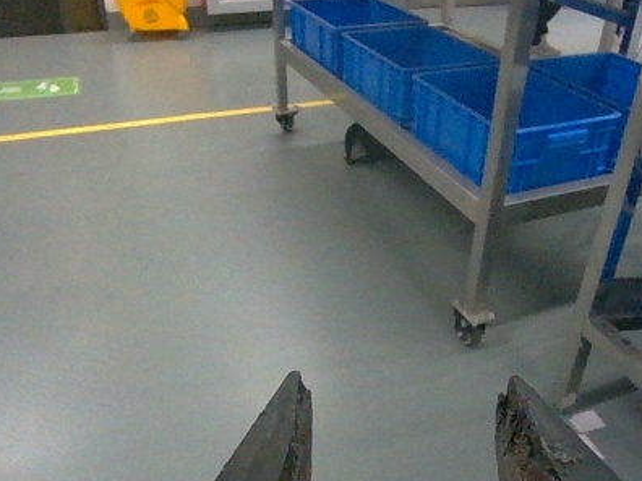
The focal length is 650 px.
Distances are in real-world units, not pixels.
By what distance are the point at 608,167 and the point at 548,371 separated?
50.7 cm

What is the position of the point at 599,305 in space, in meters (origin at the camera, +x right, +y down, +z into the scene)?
(0.542, 0.128, 1.253)

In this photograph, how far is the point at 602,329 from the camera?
123.0 centimetres

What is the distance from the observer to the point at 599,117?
152.4 centimetres

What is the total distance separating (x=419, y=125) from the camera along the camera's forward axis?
66.62 inches

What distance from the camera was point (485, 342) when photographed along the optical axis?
1.60m

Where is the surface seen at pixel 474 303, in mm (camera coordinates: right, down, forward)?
(357, 151, 1517)

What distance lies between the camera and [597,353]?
1.58 meters

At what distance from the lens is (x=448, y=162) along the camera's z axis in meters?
1.58

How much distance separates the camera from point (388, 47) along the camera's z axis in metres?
2.16

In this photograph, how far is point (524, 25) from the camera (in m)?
1.18

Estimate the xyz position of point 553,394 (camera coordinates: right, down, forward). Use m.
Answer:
(0.503, 0.337, 1.392)

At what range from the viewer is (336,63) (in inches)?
83.94

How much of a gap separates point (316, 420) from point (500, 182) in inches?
52.68
